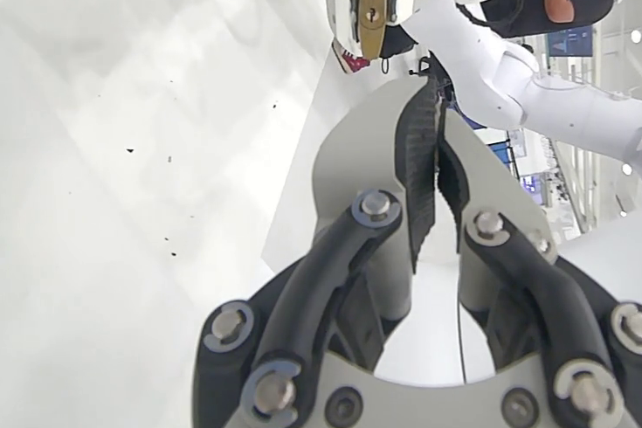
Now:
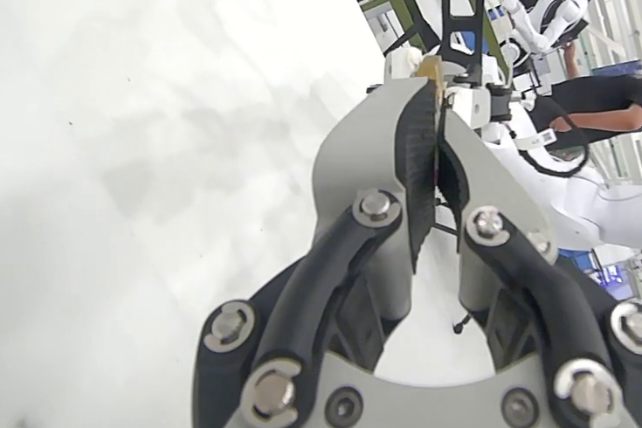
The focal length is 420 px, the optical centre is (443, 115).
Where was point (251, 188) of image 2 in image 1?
[161, 34]
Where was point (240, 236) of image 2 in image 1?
[147, 82]
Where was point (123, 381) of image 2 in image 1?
[8, 205]
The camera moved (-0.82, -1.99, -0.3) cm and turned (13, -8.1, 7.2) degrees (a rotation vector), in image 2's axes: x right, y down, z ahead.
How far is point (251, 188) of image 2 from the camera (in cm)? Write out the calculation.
Same point in image 1: (161, 34)
Lens distortion: too large to triangulate
Estimated depth ≈ 29.2 cm
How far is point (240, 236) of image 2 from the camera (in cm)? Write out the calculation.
Same point in image 1: (147, 82)
Lens distortion: too large to triangulate
Estimated depth ≈ 26.6 cm
